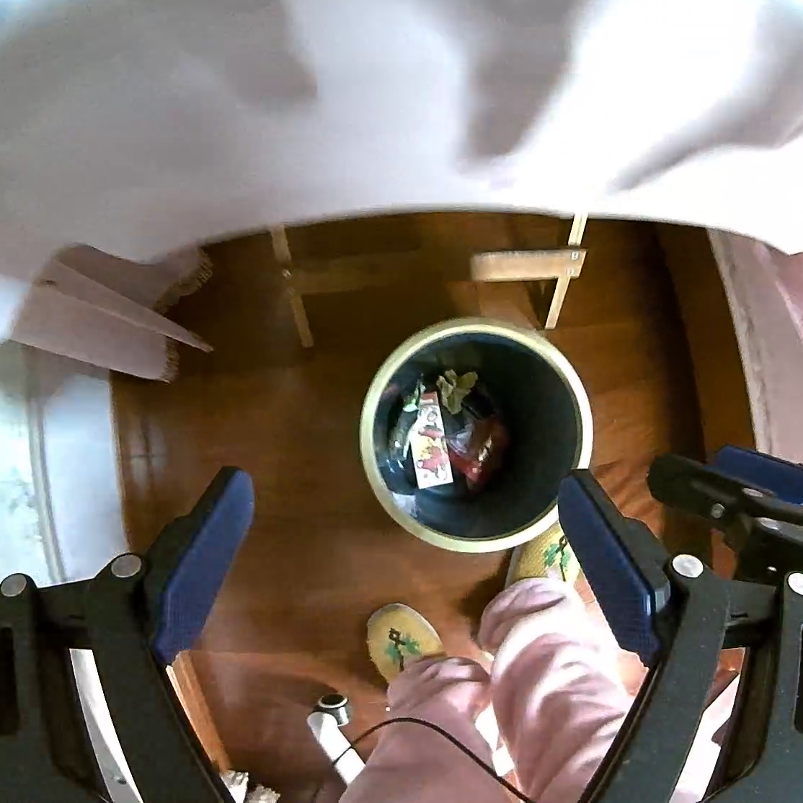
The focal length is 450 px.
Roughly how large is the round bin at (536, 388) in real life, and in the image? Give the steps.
True span ≈ 23.5 cm
Opposite edges: (476, 318), (476, 551)
Span in pixels = 551 - 318 = 233 px
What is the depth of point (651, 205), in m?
0.17
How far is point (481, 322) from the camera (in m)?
0.45
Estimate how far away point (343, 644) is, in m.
0.59
